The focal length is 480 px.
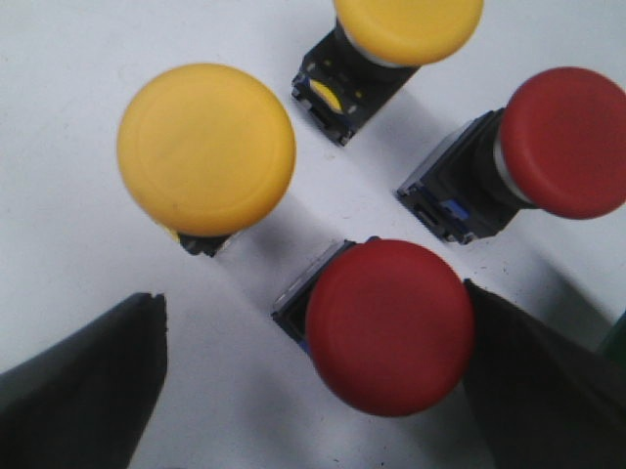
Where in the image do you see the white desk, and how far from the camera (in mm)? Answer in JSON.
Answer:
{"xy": [59, 117], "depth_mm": 171}

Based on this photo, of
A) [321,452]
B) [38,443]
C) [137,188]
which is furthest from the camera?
[321,452]

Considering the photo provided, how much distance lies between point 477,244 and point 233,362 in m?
0.104

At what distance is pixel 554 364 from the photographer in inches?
3.13

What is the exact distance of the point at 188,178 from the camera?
10.1 cm

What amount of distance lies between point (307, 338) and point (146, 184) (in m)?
0.048

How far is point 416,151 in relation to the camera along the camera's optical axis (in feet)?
0.629

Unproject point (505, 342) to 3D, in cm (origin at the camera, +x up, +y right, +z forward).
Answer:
(-2.6, 3.8, 9.5)

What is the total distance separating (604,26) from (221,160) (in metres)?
0.200

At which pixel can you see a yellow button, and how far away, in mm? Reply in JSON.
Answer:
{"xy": [206, 149], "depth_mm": 102}

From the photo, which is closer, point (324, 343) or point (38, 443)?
point (38, 443)

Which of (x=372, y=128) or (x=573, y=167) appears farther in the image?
(x=372, y=128)

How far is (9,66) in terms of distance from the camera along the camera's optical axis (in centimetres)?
17.1

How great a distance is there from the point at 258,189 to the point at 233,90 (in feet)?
0.074

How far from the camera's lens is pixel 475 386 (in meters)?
0.106

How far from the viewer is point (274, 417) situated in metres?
0.170

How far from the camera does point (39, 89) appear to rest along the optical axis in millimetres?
171

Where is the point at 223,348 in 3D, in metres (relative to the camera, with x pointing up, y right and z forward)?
(-0.048, -0.032, 0.170)

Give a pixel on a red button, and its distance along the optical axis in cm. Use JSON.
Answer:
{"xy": [390, 327], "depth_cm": 10.4}

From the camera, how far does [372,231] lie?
0.185m
